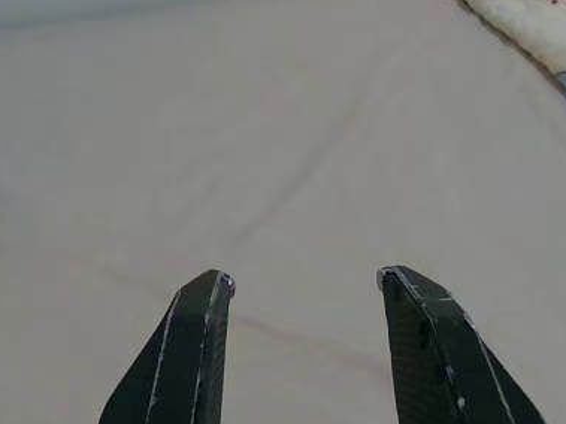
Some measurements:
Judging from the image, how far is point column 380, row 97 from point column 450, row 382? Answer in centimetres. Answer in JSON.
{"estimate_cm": 69.6}
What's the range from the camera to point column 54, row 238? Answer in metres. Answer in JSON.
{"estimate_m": 0.560}
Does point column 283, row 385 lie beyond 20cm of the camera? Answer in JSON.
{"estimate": true}
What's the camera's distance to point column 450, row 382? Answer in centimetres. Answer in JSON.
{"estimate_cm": 7.8}
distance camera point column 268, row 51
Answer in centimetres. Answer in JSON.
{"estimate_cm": 80.9}
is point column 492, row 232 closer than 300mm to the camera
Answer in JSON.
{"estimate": false}
